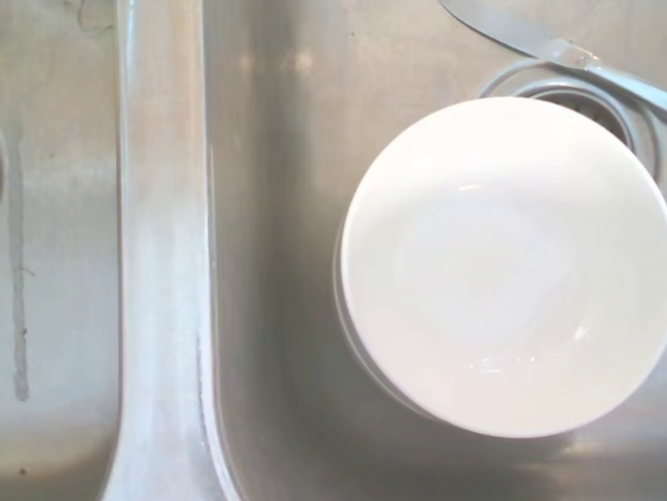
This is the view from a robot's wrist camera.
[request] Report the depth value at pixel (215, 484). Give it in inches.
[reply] 8.6 in
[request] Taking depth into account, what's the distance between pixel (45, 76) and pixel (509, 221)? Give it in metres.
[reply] 0.288 m
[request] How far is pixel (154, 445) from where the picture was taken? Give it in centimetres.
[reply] 21.9 cm
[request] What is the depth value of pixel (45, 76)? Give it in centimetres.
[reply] 42.9 cm
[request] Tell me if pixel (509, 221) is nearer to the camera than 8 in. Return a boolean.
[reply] false
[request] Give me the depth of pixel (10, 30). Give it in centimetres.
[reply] 43.1 cm
